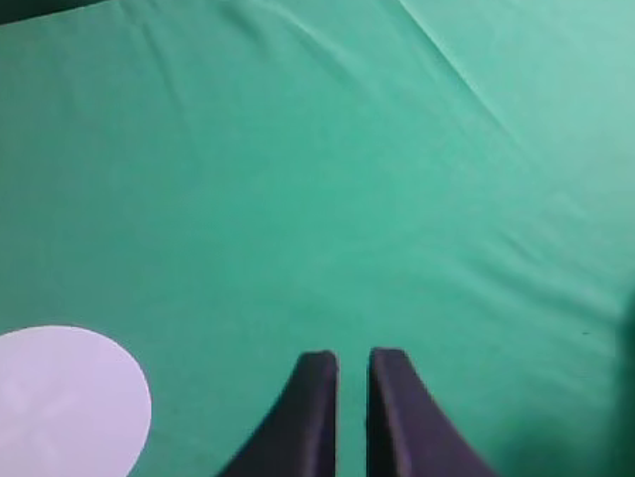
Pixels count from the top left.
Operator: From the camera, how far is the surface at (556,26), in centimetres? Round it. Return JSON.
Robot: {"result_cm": 60}
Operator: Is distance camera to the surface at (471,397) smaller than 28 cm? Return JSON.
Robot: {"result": false}
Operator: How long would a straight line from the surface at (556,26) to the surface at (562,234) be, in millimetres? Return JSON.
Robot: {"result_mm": 238}
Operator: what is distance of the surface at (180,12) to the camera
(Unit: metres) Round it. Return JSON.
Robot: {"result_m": 0.63}
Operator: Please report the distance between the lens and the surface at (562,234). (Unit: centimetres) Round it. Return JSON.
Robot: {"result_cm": 45}
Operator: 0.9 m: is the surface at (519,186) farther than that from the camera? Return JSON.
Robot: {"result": false}
